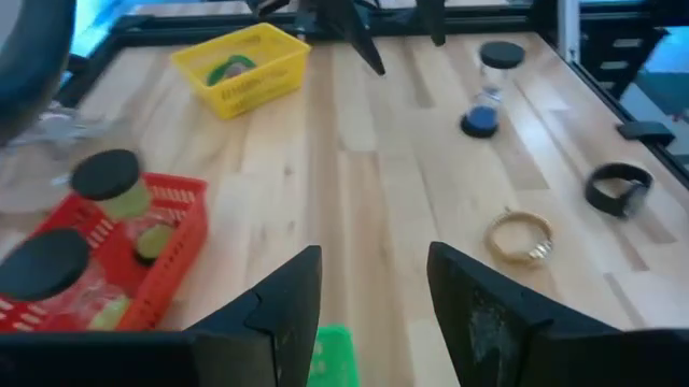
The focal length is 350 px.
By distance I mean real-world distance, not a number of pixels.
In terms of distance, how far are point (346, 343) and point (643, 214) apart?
1.087 ft

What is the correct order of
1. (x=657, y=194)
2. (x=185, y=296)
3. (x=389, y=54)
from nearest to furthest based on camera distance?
(x=185, y=296), (x=657, y=194), (x=389, y=54)

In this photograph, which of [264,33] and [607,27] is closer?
[264,33]

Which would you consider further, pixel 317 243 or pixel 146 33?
pixel 146 33

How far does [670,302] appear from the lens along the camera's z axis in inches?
11.11

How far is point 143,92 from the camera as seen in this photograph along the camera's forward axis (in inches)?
19.47

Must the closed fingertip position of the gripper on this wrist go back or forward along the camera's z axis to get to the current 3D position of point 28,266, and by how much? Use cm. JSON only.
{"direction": "forward", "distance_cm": 8.6}

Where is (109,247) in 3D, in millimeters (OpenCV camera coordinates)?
(-220, 47, 319)

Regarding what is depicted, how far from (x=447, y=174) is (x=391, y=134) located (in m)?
0.09

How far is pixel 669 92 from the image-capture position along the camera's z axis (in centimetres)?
191.3

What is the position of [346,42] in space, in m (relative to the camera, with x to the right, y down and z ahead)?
(-0.001, -0.262, 0.589)

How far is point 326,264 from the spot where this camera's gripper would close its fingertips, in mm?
206

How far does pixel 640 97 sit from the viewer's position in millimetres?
1894

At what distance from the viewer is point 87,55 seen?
1.730 ft

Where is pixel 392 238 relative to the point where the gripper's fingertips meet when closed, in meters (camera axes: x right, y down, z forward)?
(0.033, 0.020, 0.218)

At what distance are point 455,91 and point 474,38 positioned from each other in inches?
6.97

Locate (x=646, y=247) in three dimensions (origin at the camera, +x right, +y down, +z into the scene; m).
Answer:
(0.276, 0.047, 0.317)

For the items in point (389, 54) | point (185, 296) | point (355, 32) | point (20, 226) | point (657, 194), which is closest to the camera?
point (355, 32)

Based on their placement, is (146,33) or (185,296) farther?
(146,33)

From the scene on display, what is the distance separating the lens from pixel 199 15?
0.64 meters

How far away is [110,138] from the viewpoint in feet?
1.24

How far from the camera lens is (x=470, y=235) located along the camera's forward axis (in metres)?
0.33

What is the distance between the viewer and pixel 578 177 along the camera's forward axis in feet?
1.24

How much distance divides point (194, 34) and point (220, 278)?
47.6 centimetres

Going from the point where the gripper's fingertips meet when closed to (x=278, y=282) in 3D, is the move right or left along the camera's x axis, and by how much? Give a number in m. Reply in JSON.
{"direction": "left", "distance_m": 0.025}

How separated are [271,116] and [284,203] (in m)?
0.15

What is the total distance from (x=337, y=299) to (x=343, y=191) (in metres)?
0.12
